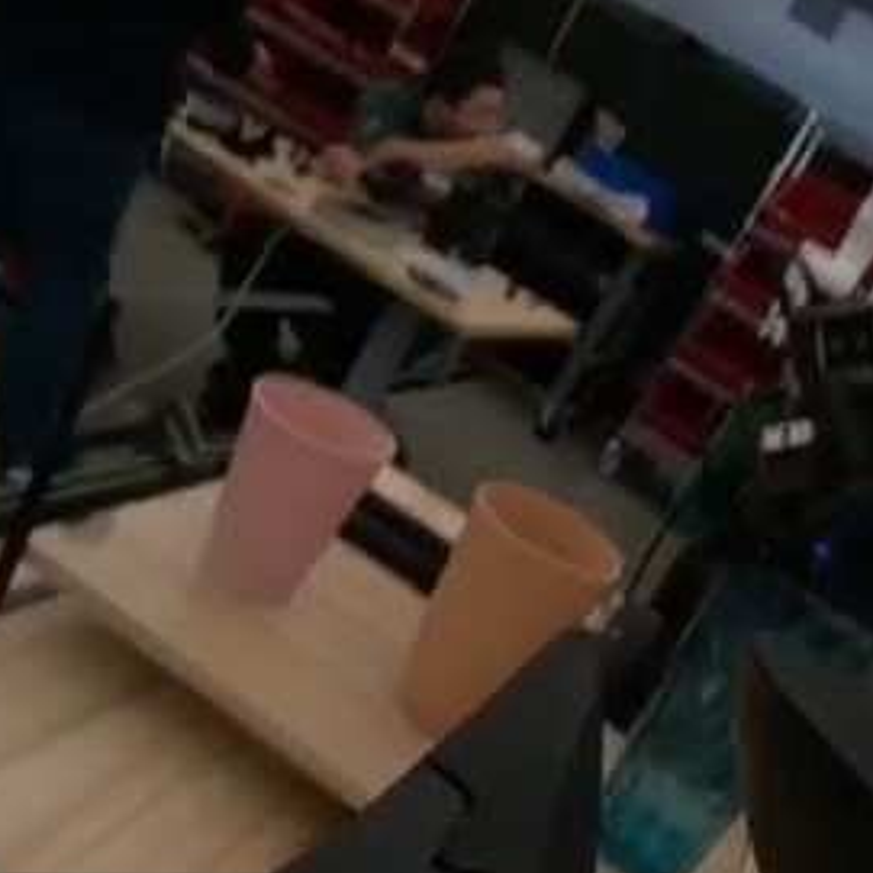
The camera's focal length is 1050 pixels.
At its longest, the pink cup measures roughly 0.125 meters.
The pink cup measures 0.066 meters across.
